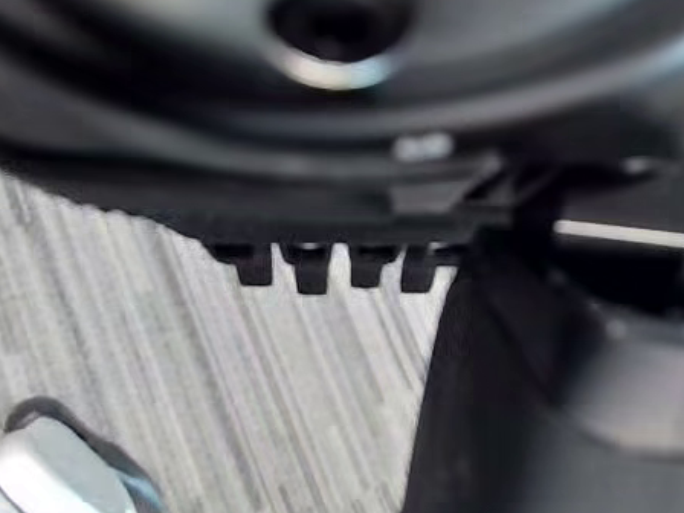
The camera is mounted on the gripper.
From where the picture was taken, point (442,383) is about 7 centimetres away.
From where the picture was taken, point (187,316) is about 53 centimetres away.
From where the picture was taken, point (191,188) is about 6 centimetres away.
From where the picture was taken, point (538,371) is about 5 centimetres away.
